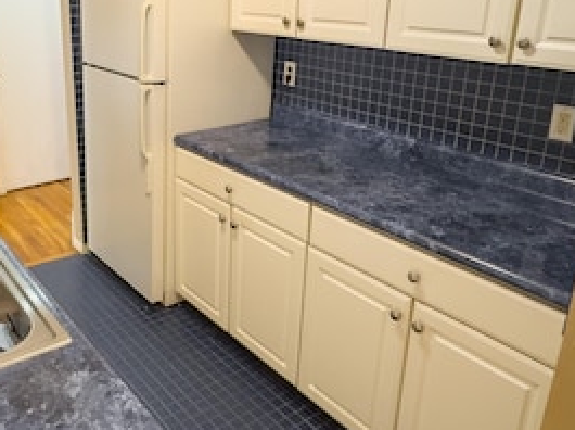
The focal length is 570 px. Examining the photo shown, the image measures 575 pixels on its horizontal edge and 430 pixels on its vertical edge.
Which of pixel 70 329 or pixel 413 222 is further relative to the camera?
pixel 413 222

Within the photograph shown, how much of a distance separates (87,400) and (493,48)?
4.77 feet

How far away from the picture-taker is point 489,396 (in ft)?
5.37

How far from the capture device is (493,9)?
1709 millimetres

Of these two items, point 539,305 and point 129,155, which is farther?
point 129,155

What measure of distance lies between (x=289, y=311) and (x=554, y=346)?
0.90m

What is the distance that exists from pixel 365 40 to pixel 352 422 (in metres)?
1.29

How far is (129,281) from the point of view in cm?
284

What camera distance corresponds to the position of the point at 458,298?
63.7 inches

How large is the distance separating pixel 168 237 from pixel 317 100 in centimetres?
94

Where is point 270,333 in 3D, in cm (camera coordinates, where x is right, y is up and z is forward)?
(-9, -44, 227)

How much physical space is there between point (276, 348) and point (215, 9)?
1.44 m

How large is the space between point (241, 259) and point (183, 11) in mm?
1057

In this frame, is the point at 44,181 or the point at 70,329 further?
the point at 44,181

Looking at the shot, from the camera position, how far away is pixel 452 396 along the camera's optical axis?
172cm

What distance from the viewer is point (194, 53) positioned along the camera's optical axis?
2373mm

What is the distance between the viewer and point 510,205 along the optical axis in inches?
75.1

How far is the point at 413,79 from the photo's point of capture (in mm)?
2256

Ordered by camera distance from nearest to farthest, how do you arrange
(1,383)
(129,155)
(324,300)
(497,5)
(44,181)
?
(1,383) < (497,5) < (324,300) < (129,155) < (44,181)

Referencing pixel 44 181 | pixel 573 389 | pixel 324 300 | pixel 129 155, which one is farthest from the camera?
pixel 44 181

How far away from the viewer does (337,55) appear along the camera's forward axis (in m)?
2.48

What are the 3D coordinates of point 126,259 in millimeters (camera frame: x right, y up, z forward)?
(-836, -219, 2815)

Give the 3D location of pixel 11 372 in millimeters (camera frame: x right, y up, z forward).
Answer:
(-495, -279, 964)
